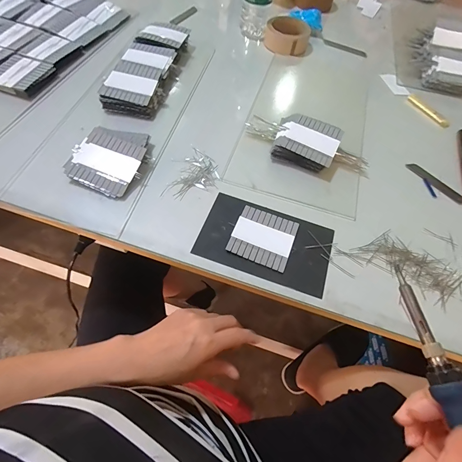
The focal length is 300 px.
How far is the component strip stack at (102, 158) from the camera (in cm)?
43.2
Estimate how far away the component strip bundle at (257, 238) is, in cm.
40.1
